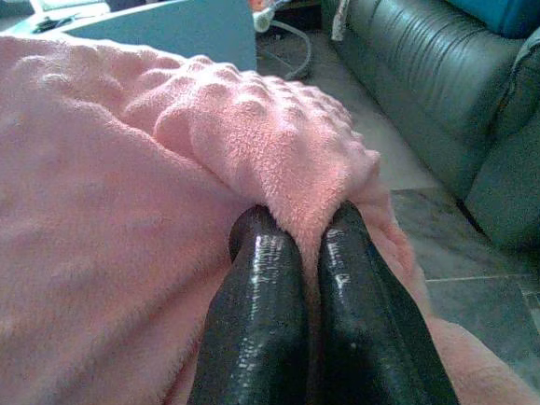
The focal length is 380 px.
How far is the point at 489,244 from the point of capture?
3.043ft

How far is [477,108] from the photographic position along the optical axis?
0.735 metres

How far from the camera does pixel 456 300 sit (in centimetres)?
84.4

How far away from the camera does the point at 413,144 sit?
3.504 feet

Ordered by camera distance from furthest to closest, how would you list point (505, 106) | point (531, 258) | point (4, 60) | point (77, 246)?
point (531, 258)
point (505, 106)
point (4, 60)
point (77, 246)

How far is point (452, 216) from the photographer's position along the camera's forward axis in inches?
39.00

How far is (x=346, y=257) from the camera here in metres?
0.068

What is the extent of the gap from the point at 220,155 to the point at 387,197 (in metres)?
0.070

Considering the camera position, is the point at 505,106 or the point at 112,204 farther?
the point at 505,106

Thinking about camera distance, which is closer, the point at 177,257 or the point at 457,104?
the point at 177,257

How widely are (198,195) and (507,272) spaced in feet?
3.216

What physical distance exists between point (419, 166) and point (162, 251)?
3.708ft

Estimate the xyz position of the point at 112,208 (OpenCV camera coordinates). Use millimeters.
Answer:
(-42, 2, 100)

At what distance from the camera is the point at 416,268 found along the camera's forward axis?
0.137 m

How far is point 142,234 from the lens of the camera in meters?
0.097

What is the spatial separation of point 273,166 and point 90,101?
69 millimetres

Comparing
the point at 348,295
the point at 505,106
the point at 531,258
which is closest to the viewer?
the point at 348,295

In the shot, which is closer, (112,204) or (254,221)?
(254,221)

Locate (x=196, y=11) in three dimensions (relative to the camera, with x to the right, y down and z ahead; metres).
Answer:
(-0.099, -0.257, 0.496)

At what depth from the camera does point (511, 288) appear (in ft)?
2.796

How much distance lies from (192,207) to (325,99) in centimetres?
8.7

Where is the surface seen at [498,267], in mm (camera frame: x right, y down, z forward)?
(538, 153, 888)

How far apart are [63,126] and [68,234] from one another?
0.035 meters
